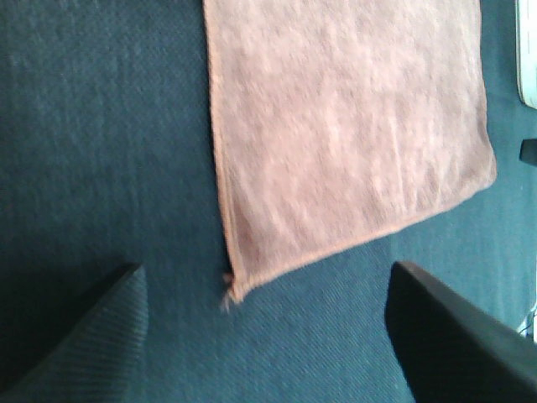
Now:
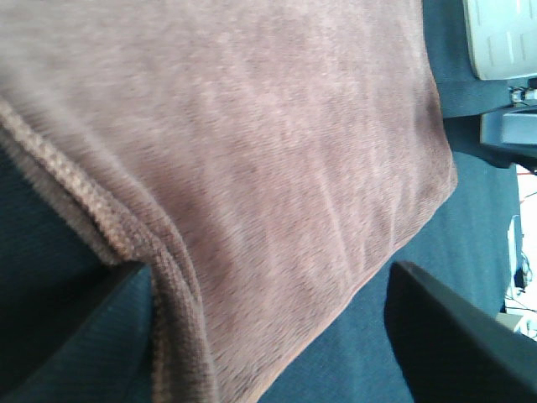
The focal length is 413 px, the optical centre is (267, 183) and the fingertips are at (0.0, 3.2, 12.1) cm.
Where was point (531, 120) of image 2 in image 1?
out of view
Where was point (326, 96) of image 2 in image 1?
[403, 64]
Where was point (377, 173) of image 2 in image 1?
[432, 141]
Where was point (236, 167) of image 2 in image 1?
[340, 87]
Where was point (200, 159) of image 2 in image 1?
[321, 71]
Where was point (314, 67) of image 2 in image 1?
[397, 39]
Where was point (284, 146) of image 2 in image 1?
[372, 87]
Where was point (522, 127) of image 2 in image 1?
out of view
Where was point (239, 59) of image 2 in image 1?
[352, 15]
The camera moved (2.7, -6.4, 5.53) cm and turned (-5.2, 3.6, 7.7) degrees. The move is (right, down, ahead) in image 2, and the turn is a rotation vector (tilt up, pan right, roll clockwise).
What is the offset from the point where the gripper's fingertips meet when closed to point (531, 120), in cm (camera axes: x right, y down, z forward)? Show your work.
Match in image 1: out of view, so can't triangulate
Depth ≈ 26.9 cm
Right of the camera ≈ 17.0 cm
Down from the camera ≈ -4.0 cm
Offset = (right, down, depth) − fingertips = (17.0, -4.0, 26.9) − (0.0, 3.2, 12.1) = (17.0, -7.2, 14.8) cm
Would the fingertips close on that exact spot? no
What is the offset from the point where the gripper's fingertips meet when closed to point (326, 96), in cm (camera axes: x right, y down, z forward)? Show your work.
Match in image 1: (403, 64)
Lens distortion: small
Corrected for the turn = (403, 64) rotated by (5.2, -3.6, -7.7) degrees = (359, 9)
Disparity in y = 9 − 96 = -87 px
Pixels from centre = 9 − 183 = -174 px
Depth = (focal length × move down − pixels from centre × move ahead) ÷ disparity = (413 × (-6.4) − (-174) × 5.53) ÷ (-87) = (-2643.2 − (-962.22)) ÷ (-87) = -1680.98 ÷ (-87) = 19.3 cm
Right of the camera = (x − centre x) × depth ÷ focal length = (326 − 267) × 19.3 ÷ 413 = 2.8 cm
Down from the camera = (y − centre y) × depth ÷ focal length = (96 − 183) × 19.3 ÷ 413 = -4.1 cm
Offset = (right, down, depth) − fingertips = (2.8, -4.1, 19.3) − (0.0, 3.2, 12.1) = (2.8, -7.3, 7.2) cm
Would the fingertips close on that exact spot? no
